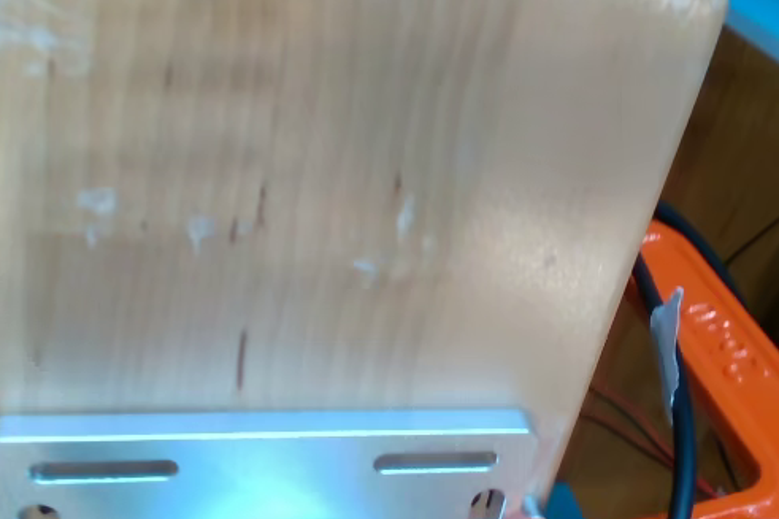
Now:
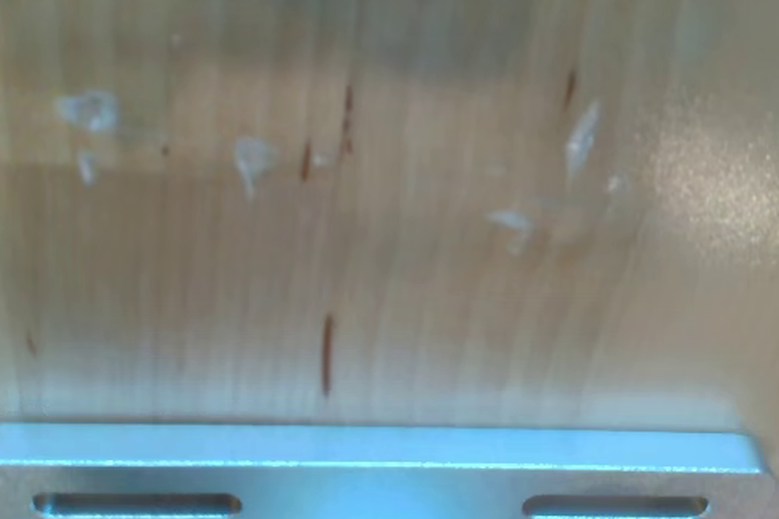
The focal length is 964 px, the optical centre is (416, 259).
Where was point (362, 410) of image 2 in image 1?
[264, 398]
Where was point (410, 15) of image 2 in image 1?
[302, 142]
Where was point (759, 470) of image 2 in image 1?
[527, 431]
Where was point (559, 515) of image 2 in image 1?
[398, 469]
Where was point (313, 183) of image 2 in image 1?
[238, 244]
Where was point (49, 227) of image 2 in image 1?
[62, 275]
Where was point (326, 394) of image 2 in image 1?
[239, 388]
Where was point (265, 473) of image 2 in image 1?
[197, 445]
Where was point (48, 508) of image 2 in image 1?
[38, 475]
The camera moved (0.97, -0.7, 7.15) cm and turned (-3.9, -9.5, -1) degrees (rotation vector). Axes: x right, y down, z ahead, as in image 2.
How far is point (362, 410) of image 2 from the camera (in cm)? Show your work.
Match in image 1: (264, 398)
Lens distortion: small
With the camera's turn undone = (264, 398) rotated by (3.9, 9.5, 1) degrees = (424, 329)
Parallax in y = 329 - 410 = -81 px
Pixels from centre = 329 - 259 = 70 px
Depth = (focal length * move down - pixels from centre * move ahead) / parallax = (964 * (-0.7) - 70 * 7.15) / (-81) = (-674.8 - 500.5) / (-81) = -1175.3 / (-81) = 14.5 cm
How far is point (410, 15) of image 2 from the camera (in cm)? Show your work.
Match in image 1: (302, 142)
Lens distortion: small
With the camera's turn undone = (302, 142) rotated by (3.9, 9.5, 1) degrees = (465, 75)
Parallax in y = 75 - 15 = 60 px
Pixels from centre = 75 - 259 = -184 px
Depth = (focal length * move down - pixels from centre * move ahead) / parallax = (964 * (-0.7) - (-184) * 7.15) / 60 = (-674.8 - (-1315.6)) / 60 = 640.8 / 60 = 10.7 cm
